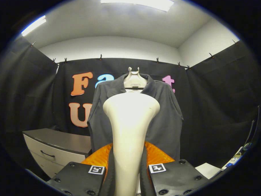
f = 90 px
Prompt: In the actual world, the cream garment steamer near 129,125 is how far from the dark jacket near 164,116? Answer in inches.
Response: Around 13.7 in

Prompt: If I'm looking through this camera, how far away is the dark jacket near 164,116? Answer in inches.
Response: Around 16.3 in

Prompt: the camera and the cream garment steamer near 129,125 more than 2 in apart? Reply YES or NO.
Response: YES

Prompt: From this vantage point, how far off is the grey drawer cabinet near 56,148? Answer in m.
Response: Around 0.294 m

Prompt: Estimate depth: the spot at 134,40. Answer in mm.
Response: Around 1914 mm

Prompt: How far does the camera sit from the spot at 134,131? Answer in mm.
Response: Around 113 mm

